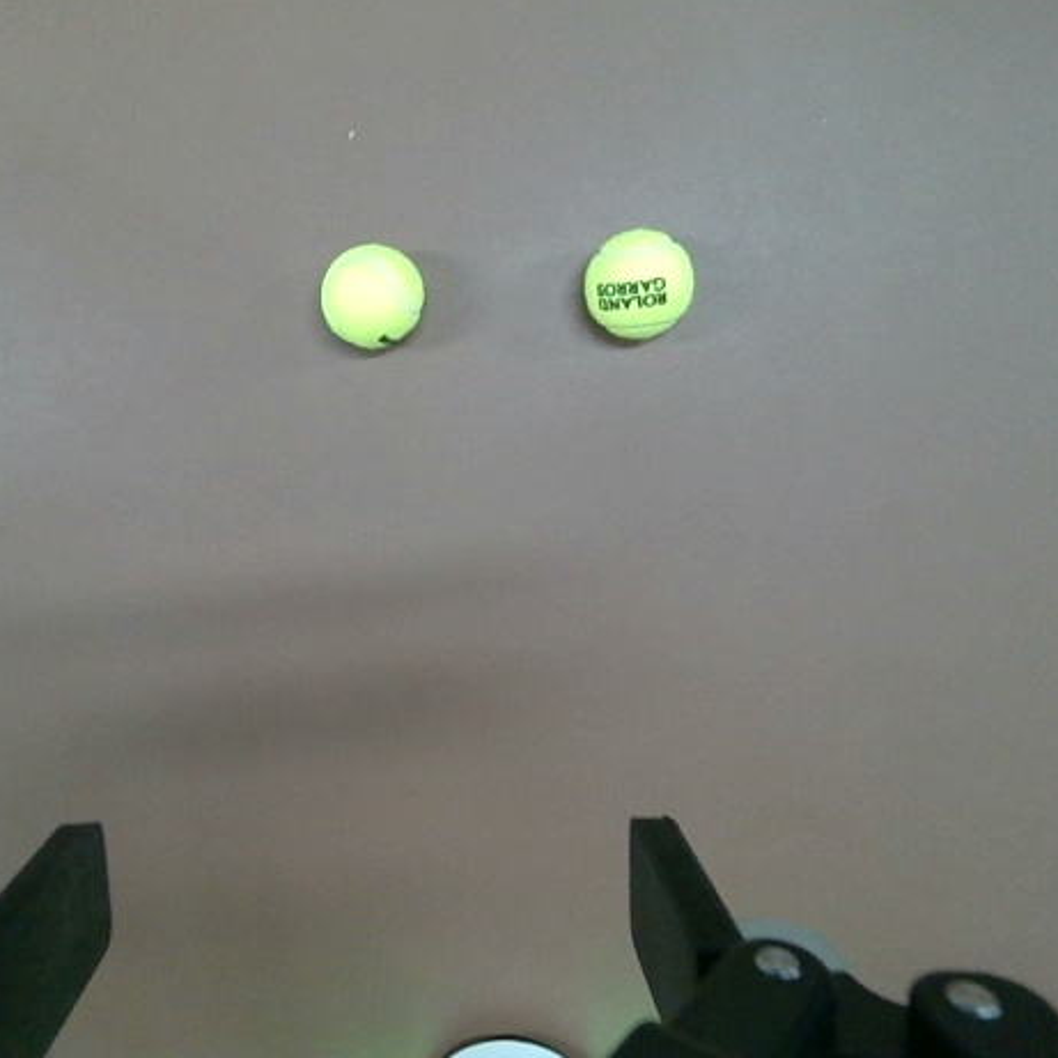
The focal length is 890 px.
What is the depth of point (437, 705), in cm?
65.6
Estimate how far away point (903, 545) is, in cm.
60.4
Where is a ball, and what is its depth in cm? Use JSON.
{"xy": [372, 283], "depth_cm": 56.1}
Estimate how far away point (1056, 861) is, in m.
0.620
